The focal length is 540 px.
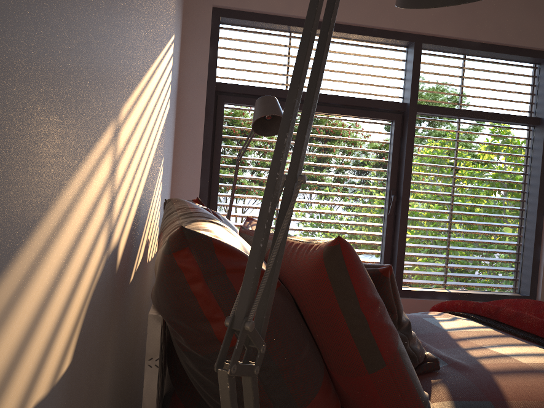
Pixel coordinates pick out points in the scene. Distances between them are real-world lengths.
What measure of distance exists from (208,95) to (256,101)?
0.95m

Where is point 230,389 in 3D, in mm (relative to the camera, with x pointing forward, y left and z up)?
(423, 33, -146)

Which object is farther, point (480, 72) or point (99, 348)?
point (480, 72)

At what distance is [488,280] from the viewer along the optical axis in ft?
13.9

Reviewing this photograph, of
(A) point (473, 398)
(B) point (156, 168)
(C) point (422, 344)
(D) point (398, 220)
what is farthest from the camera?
(D) point (398, 220)

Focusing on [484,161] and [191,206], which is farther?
[484,161]

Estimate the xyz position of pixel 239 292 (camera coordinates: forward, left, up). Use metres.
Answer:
(0.45, 0.03, -0.07)

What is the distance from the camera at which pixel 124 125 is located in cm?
120

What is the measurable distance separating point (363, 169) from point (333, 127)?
0.39 metres

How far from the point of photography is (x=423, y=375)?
172 cm

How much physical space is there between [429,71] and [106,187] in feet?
11.9

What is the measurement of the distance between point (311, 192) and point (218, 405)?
2879 mm

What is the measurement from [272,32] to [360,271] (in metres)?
3.08

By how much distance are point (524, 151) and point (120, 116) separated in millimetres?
3900

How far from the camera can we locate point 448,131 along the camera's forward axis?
13.7 ft

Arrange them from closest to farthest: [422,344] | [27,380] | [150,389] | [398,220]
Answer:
1. [27,380]
2. [150,389]
3. [422,344]
4. [398,220]

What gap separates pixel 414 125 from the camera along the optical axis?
4.01 m

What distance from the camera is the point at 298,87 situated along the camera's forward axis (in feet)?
1.62

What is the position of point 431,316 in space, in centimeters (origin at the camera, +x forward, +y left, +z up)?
(273, -81, -57)

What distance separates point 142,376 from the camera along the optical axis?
222 centimetres

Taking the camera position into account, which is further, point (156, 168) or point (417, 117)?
point (417, 117)

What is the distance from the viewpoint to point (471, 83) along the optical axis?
420 centimetres

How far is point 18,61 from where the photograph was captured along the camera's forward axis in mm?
493
